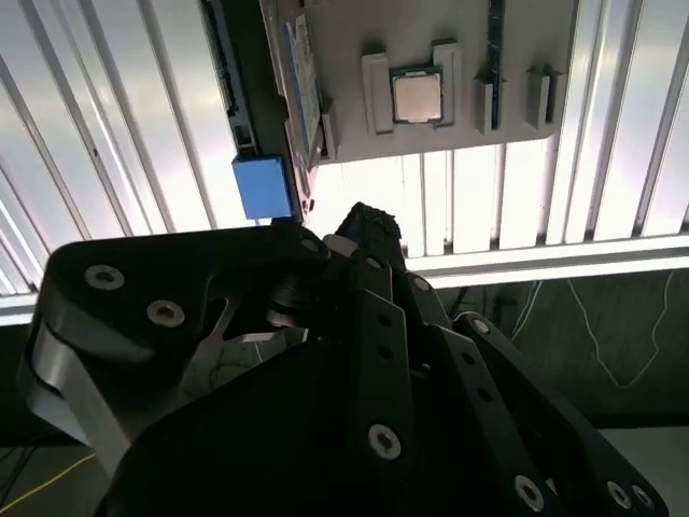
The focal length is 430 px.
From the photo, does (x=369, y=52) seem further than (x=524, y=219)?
No

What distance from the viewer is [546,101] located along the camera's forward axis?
0.28m

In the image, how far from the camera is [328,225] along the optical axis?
368 millimetres

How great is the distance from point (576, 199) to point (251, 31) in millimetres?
301

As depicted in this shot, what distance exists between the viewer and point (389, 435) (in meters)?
0.07

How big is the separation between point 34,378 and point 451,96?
28.4cm

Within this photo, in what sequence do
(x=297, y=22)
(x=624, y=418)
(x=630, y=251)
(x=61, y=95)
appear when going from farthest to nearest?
(x=624, y=418) → (x=630, y=251) → (x=61, y=95) → (x=297, y=22)

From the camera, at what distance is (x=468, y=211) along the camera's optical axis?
0.36 m

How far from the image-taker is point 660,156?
0.33 metres

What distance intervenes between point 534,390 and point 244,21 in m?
0.15

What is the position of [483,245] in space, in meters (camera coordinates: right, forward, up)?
(0.124, 0.374, 0.010)

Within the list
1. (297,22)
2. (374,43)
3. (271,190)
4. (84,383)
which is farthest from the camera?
(374,43)

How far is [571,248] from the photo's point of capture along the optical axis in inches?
14.58

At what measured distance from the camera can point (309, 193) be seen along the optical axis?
0.668ft

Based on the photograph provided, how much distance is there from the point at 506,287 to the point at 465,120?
1.21 metres

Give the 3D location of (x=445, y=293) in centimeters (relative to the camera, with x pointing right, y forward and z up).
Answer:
(34.1, 142.1, -12.3)

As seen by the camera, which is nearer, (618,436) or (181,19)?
(181,19)

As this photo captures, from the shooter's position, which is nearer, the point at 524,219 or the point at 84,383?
the point at 84,383

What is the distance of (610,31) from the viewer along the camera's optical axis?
28.3 centimetres

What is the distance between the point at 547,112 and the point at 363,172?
5.40 inches

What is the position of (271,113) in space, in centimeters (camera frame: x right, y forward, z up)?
(-2.7, 16.6, 5.5)

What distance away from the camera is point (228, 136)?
0.33m
